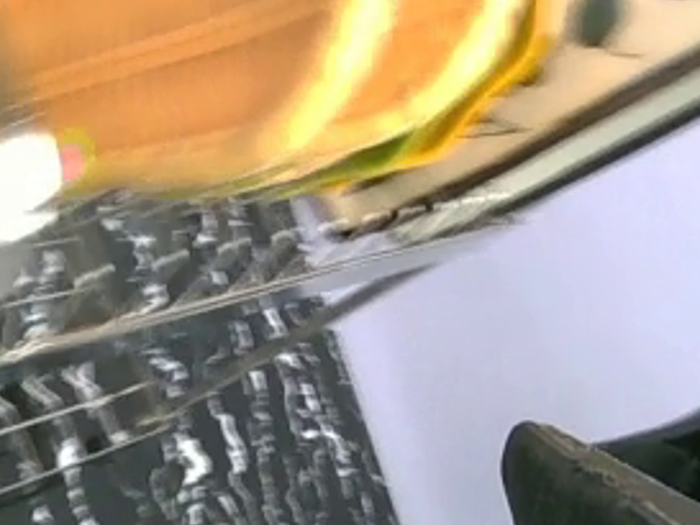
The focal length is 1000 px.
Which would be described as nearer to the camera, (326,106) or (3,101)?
(3,101)

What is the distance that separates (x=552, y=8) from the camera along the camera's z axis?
425mm

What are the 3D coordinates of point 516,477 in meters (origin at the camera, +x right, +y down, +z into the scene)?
(0.024, 0.031, 0.147)

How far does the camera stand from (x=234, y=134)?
24.7 cm

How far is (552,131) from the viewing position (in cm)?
41.8

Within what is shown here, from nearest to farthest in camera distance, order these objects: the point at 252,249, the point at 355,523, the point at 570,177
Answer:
the point at 570,177 < the point at 355,523 < the point at 252,249

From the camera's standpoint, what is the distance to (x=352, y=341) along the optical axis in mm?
1057

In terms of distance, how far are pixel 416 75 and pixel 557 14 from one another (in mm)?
157

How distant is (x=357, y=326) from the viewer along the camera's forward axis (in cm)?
106.2

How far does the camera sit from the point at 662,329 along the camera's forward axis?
89.2cm

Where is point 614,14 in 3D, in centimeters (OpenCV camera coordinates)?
(10.4, -9.9, 41.7)

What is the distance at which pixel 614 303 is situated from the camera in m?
0.918

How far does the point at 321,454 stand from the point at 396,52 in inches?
26.92

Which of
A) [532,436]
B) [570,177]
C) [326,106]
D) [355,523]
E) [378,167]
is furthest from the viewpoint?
[355,523]

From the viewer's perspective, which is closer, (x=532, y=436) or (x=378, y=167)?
(x=532, y=436)

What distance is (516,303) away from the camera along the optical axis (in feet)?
3.178

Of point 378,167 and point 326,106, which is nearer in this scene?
point 326,106

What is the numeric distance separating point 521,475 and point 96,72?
0.609 ft

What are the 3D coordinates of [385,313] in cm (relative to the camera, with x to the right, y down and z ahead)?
(3.5, 5.4, 104.6)

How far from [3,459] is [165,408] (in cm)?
16.7

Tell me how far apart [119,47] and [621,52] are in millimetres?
221

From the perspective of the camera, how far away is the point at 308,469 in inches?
35.63

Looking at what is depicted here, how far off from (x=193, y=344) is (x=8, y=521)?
0.864 ft
